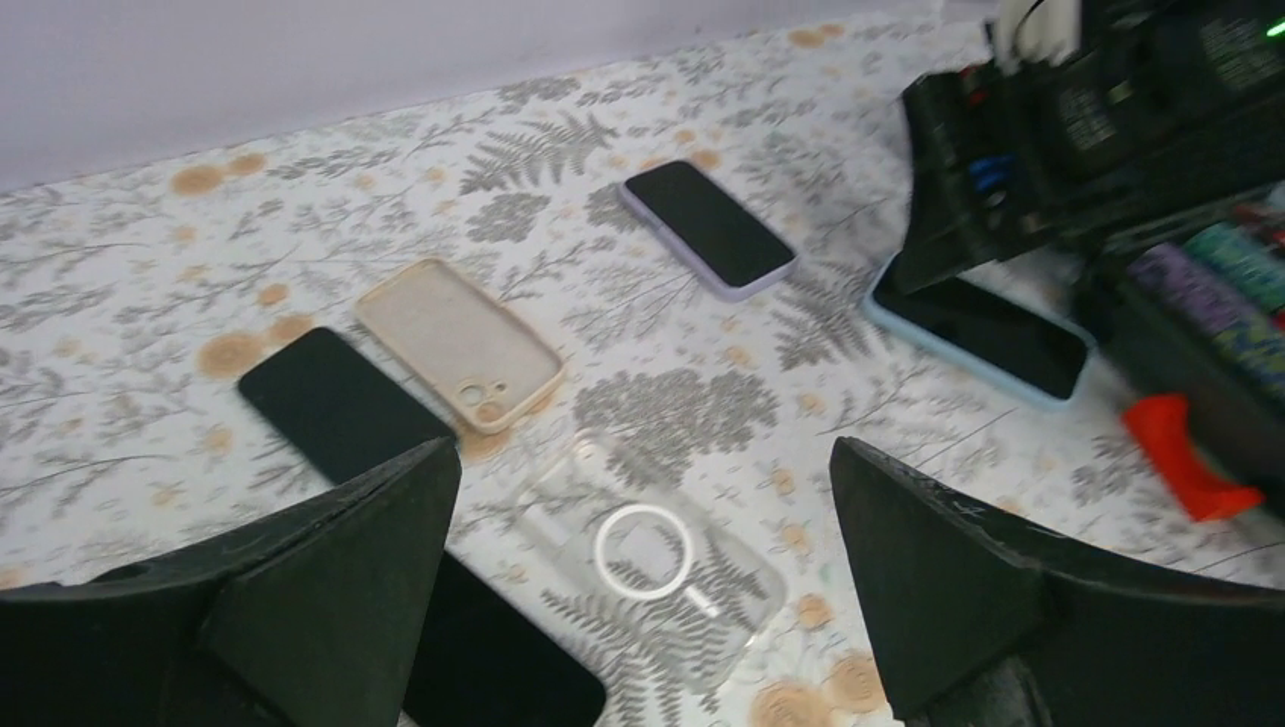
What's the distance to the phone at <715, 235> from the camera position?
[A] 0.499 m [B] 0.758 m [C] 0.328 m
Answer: A
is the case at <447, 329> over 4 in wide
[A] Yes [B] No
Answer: B
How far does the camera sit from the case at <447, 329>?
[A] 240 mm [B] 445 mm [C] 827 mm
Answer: B
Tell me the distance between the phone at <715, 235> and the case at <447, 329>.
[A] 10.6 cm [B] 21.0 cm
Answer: B
